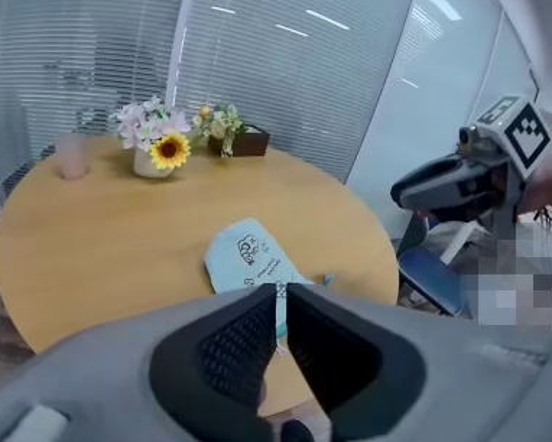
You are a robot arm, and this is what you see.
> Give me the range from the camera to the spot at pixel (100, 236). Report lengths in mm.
337
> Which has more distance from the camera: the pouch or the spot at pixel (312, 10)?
spot at pixel (312, 10)
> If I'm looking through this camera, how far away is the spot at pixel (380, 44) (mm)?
885
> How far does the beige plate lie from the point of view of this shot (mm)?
can't see any beige plate
